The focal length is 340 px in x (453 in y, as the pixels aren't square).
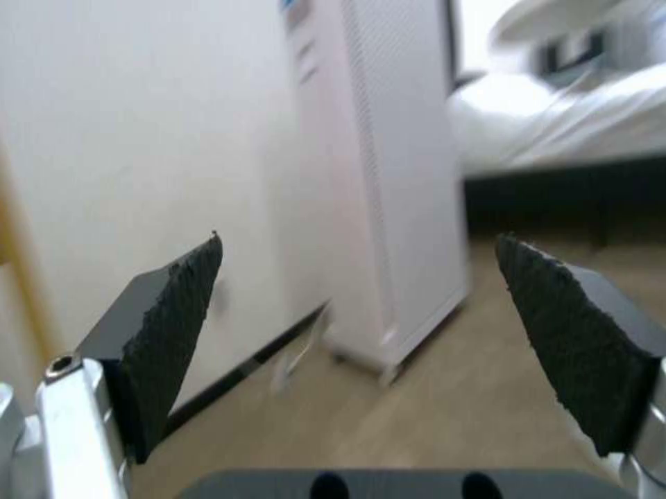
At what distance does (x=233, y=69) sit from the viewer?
1.30m

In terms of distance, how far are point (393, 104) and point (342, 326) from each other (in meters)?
0.57

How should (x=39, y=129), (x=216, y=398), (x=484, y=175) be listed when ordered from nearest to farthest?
(x=39, y=129)
(x=216, y=398)
(x=484, y=175)

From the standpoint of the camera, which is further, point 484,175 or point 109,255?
point 484,175

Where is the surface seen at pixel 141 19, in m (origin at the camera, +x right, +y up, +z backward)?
(-0.624, 0.557, -1.077)

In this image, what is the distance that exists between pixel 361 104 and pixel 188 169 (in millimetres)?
644

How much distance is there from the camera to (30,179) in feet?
2.94

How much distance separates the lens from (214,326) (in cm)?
125.6

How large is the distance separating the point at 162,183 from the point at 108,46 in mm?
338

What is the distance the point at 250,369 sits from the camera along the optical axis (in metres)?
1.36

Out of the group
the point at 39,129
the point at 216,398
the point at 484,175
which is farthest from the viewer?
the point at 484,175

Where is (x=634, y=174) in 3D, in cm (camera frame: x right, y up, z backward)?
(129.1, 23.7, -143.0)

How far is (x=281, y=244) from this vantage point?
1466 millimetres

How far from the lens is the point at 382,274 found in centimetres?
103.4

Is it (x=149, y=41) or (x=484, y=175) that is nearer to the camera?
(x=149, y=41)

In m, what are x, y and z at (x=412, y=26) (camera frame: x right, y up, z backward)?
(0.261, 0.557, -1.120)

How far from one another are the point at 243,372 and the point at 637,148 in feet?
5.73

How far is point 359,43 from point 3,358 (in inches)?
44.18

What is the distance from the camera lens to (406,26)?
109.7 centimetres

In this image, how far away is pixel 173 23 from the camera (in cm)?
114.5

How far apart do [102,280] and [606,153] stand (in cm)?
196.9

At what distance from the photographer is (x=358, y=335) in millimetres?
1105
